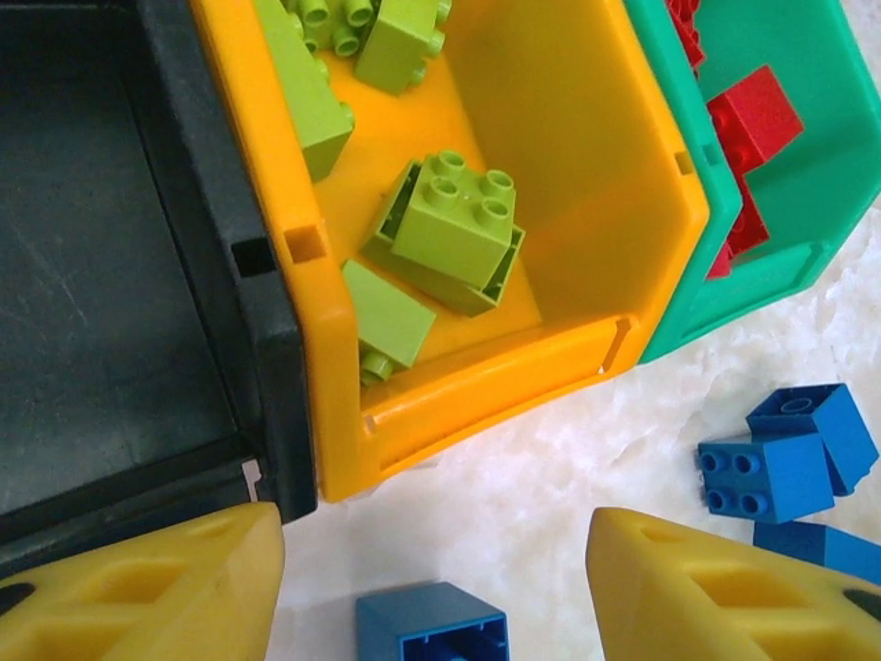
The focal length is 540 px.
Vertical fingertip aim correction toward the orange-yellow bin at x=543, y=92 (wrist cam):
Up.
the orange-yellow bin at x=543, y=92 left-right offset from the jaws:
36 millimetres to the right.
end effector to the blue brick at x=775, y=481 axial:
99 millimetres.
sideways and up-down fingertip shift to the blue lego at x=423, y=623:
3 millimetres to the left, 61 millimetres down.
forward distance from the jaw tips along the approach axis to the blue lego at x=423, y=623:
26 millimetres.
sideways alignment to the blue brick at x=775, y=481:
136 millimetres to the right.
